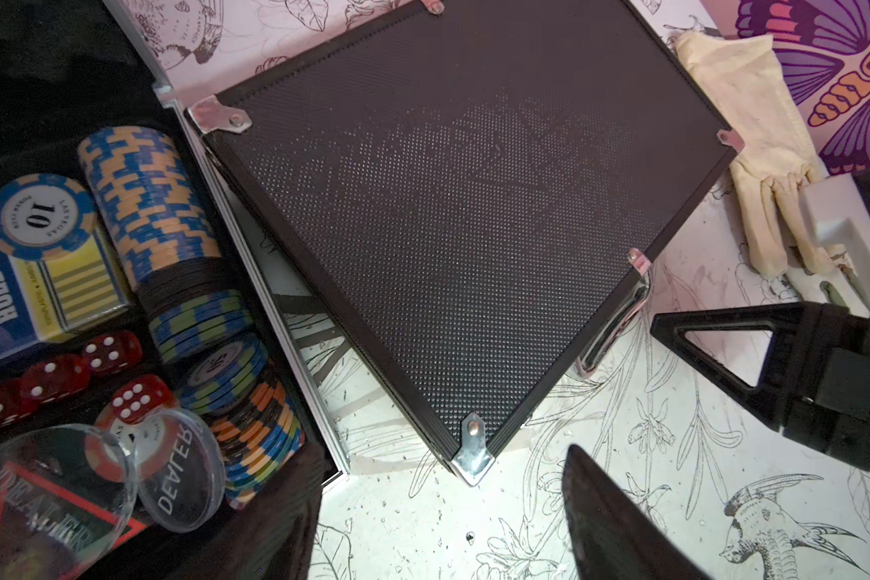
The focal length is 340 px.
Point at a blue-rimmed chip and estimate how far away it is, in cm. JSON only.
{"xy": [40, 214], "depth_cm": 15.4}
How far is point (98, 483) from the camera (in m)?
0.147
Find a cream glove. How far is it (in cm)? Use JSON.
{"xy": [734, 69], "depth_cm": 36.1}
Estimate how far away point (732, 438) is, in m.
0.262
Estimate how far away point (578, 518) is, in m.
0.085
